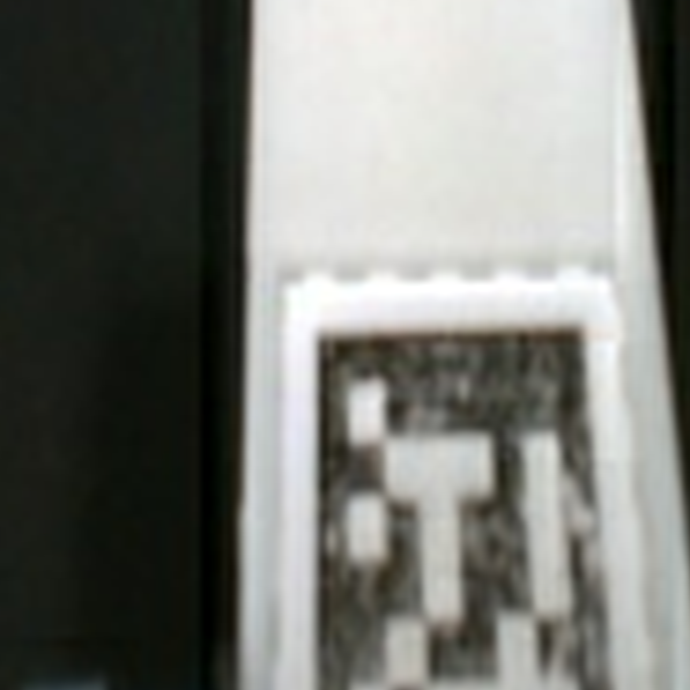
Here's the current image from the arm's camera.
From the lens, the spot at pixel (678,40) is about 0.130 m away.
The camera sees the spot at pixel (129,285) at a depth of 0.119 m.
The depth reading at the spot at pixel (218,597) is 0.110 m.
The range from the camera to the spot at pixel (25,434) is 0.114 m.
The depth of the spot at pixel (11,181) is 0.122 m.
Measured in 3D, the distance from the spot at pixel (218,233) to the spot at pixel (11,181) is 0.022 m.
